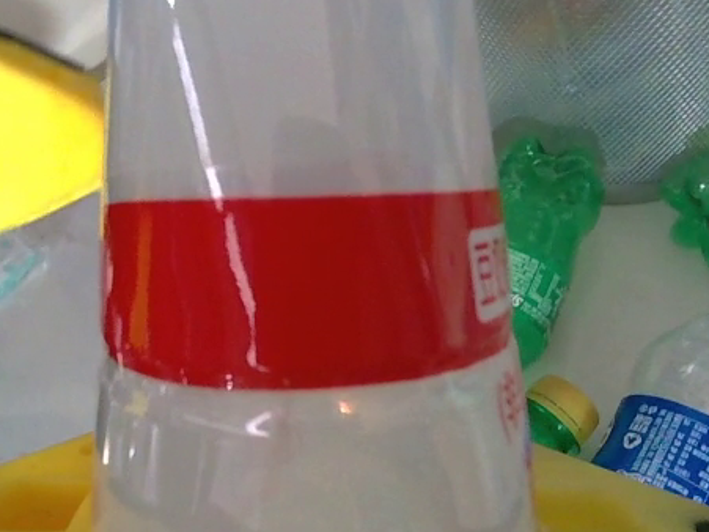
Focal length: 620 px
Q1. Does a 30 cm forward stroke of the gripper carry the fingertips past the green bottle at (551, 191)? Answer yes or no.
A1. yes

Q2. gripper needs to line up with the green bottle at (551, 191). which way should it move sideways, left or right?
A2. right

Q3. From the green bottle at (551, 191), is the blue label down or up in the frame?
A3. down

Q4. would the white-capped bottle at (313, 438) travel farther from the camera or closer to it on its way to the green bottle at (551, 191)?
A4. farther

Q5. Toward which side edge of the image should the blue label be moved to line up with the gripper?
A5. left

Q6. From the viewpoint of the camera, is the blue label to the right or left of the white-capped bottle at (313, 438)?
A6. right

Q7. Moving the blue label so it sits at the white-capped bottle at (313, 438): farther from the camera, or closer to the camera?
A7. closer

Q8. On screen, is the white-capped bottle at (313, 438) positioned down or up compared with the green bottle at (551, 191)?
A8. down

